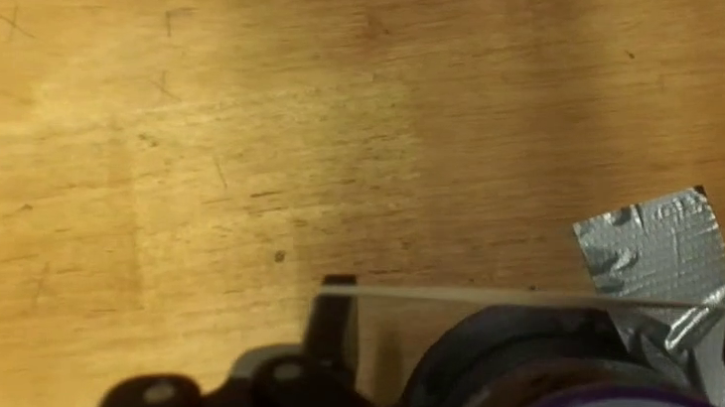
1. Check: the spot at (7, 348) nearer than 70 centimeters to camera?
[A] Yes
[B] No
[A]
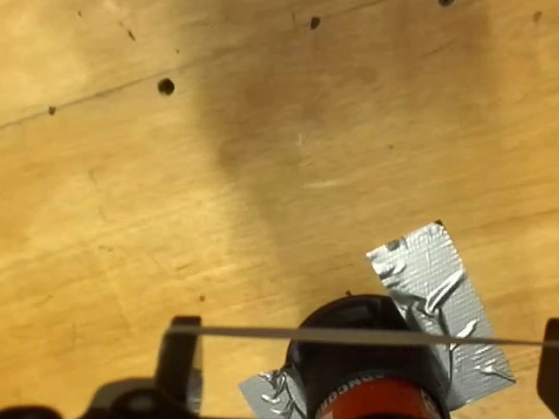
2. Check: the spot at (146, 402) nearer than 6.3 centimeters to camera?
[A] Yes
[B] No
[B]
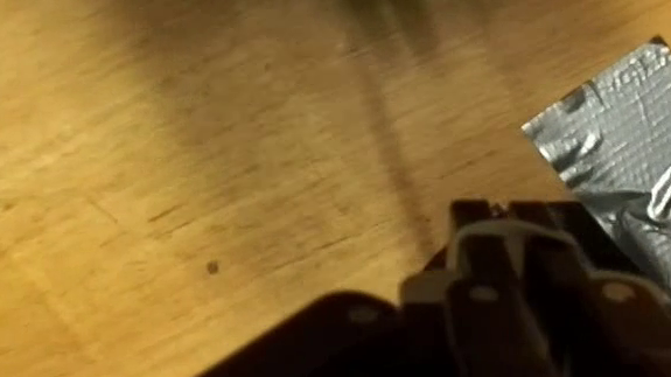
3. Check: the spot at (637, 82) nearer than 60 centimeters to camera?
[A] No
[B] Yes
[B]
